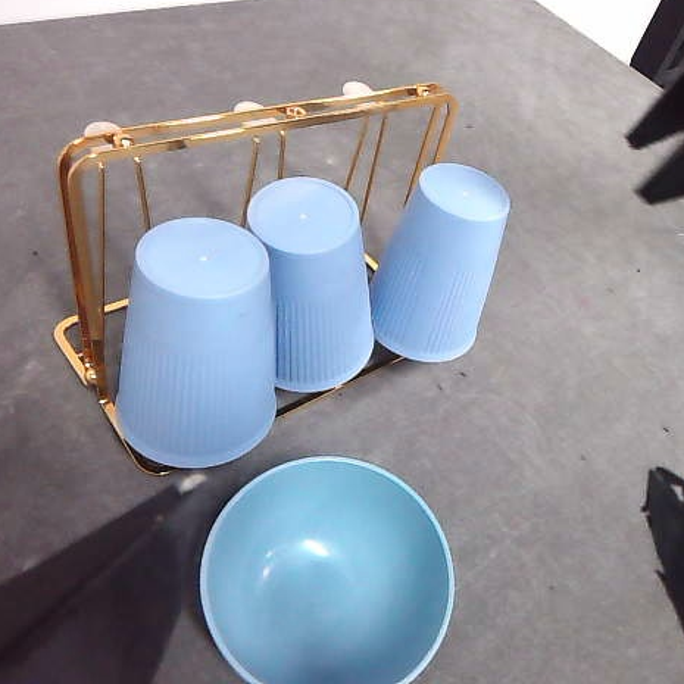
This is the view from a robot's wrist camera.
Which horizontal direction does the cup take toward the bowl at (330, 577) in this image, right or left?
A. left B. right
B

On the screen, which way vertically is the cup from the bowl at (330, 577)? Up or down?
A. up B. down
A

